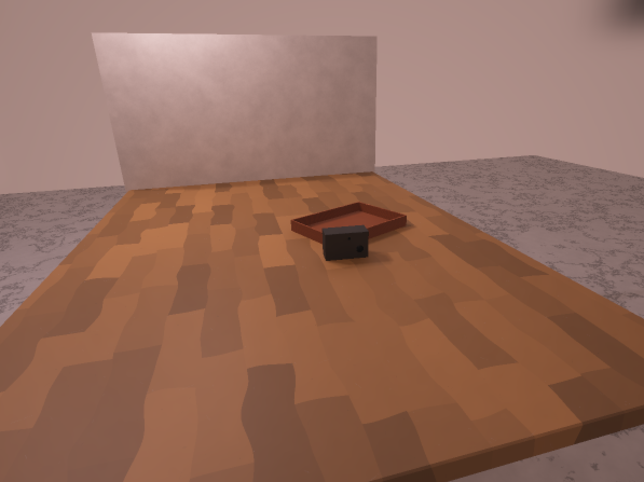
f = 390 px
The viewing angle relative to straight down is 68 deg.
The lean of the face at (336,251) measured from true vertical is 0 deg.
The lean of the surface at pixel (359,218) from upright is 90 deg.
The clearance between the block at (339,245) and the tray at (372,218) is 10 mm.
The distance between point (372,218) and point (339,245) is 278 mm.
